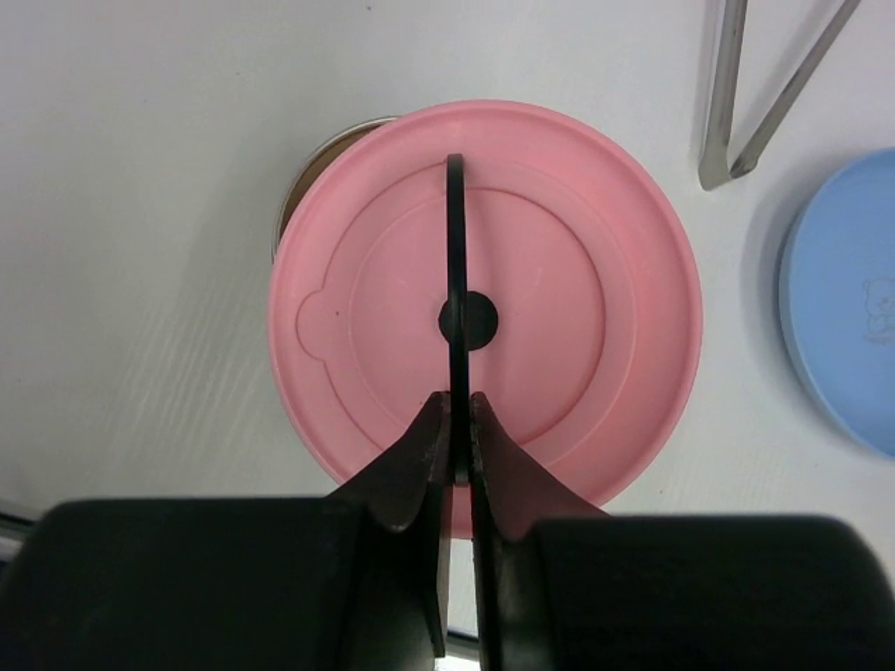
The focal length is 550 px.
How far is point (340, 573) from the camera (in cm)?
3.3
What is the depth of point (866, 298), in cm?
35.1
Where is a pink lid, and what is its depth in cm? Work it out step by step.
Location: (560, 252)
Edge pixels: (273, 278), (702, 317)
Size in the image = √((702 − 273)² + (317 − 278)²) = 431 px
Real size ≈ 12.1 cm
Depth = focal length × real size ÷ size in the image = 550 × 12.1 ÷ 431 = 15.4 cm
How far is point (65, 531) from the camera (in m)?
0.03
